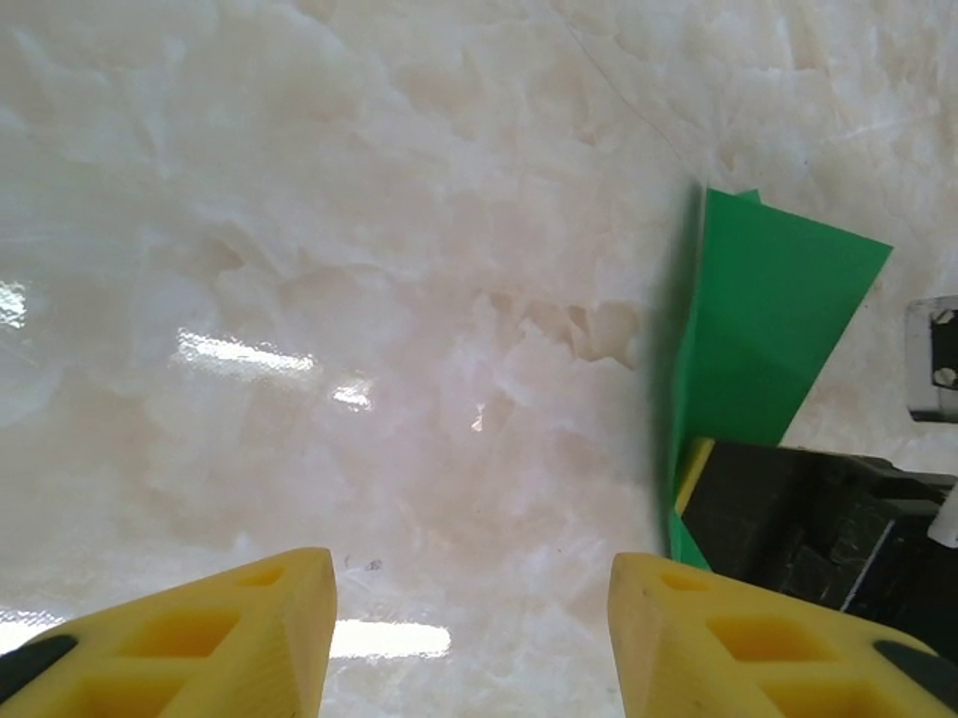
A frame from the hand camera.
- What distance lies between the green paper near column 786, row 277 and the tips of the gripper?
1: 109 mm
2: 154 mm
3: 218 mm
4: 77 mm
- 3
